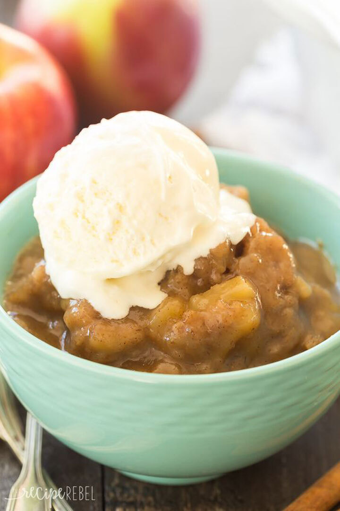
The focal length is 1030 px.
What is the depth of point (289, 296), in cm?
31.5
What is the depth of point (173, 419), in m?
0.276
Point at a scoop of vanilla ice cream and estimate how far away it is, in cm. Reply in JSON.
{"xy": [131, 211], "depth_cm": 30.3}
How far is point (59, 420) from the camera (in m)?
0.292
